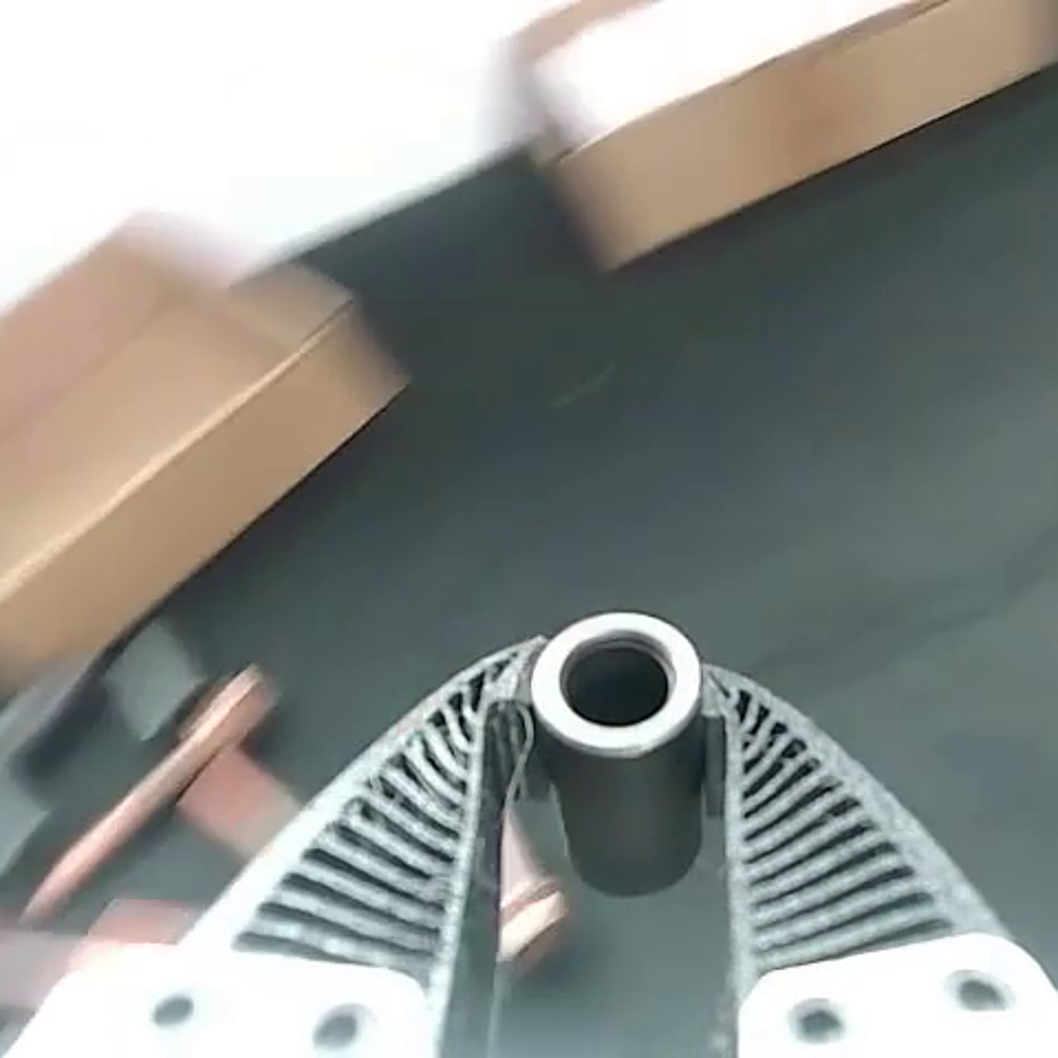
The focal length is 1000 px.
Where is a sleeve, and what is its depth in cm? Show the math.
Position in the image: (613, 772)
Edge pixels: (537, 758), (704, 751)
Apparent span = √((704 - 537)² + (758 - 751)²) = 167 px
Real span ≈ 2.0 cm
Depth = focal length × real span / apparent span = 1000 × 2.0 / 167 = 12.0 cm
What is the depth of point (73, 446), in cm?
40.9
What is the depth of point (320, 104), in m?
0.419
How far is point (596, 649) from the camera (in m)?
0.123
